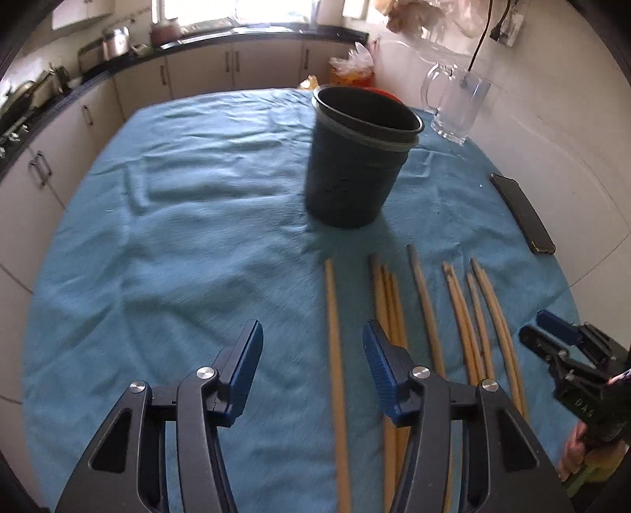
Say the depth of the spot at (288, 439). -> 11.7 centimetres
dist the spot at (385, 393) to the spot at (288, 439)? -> 8.3 centimetres
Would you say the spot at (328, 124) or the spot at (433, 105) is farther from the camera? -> the spot at (433, 105)
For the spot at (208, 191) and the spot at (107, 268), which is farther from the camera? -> the spot at (208, 191)
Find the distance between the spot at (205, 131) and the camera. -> 27.8 centimetres
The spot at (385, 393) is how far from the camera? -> 7.5 centimetres
